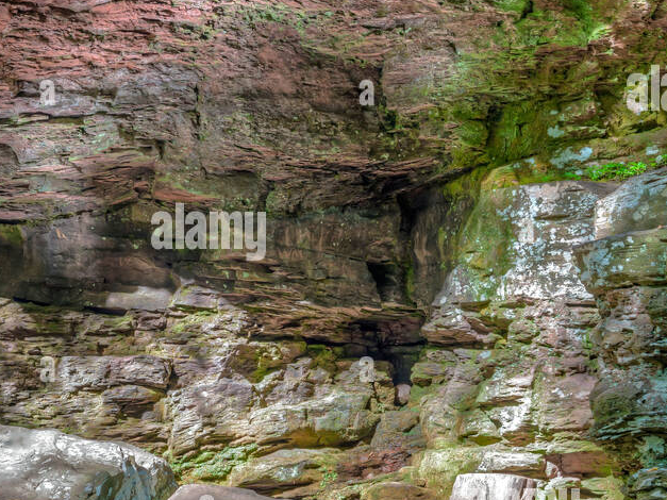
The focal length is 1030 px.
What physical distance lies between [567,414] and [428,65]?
3.54 metres

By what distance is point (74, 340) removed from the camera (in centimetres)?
1070

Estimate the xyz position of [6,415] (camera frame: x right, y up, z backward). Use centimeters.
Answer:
(-338, -172, -1031)

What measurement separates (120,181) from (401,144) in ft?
9.67

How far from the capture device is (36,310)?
35.0 ft

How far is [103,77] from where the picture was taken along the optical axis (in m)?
9.66

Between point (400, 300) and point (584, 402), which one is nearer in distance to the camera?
point (584, 402)

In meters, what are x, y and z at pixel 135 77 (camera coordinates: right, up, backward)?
(-1.90, 1.66, -9.75)

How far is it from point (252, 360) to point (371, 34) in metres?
3.56

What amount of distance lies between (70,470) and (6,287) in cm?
505

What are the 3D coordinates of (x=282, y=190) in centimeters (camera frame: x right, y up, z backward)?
(-55, 63, -1099)

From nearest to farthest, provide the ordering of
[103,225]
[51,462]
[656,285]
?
[51,462] < [656,285] < [103,225]

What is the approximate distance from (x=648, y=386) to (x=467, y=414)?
2466 mm

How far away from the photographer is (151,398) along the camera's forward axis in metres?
10.7

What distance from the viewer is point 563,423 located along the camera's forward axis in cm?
927

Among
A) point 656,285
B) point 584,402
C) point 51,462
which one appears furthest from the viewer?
point 584,402

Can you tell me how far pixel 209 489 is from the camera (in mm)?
6813

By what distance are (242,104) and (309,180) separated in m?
1.24

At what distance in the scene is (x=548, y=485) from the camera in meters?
8.66

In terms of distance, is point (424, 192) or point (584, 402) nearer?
point (584, 402)

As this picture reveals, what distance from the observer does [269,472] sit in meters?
10.3

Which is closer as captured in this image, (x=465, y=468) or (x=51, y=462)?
(x=51, y=462)

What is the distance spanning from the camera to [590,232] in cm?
934
